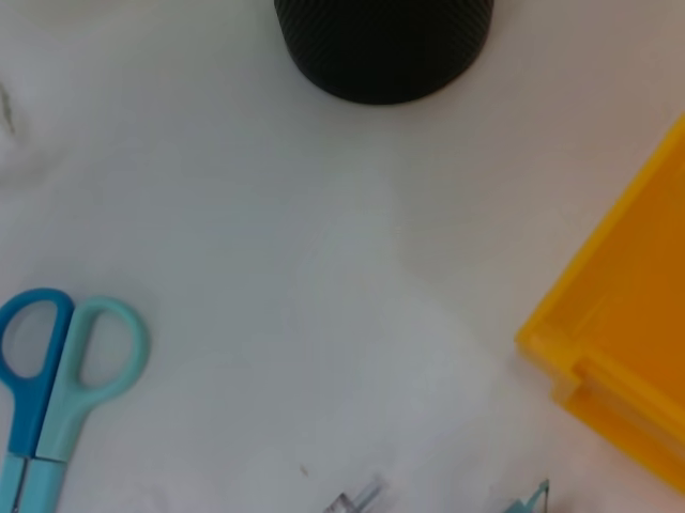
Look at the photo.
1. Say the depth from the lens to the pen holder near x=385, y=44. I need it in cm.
20.7cm.
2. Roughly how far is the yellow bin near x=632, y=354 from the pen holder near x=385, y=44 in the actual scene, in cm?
12.4cm.
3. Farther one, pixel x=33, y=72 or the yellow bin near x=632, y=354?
Pixel x=33, y=72.
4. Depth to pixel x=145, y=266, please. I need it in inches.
8.9in.
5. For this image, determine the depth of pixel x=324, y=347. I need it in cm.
21.2cm.
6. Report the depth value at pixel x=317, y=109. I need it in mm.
241mm.
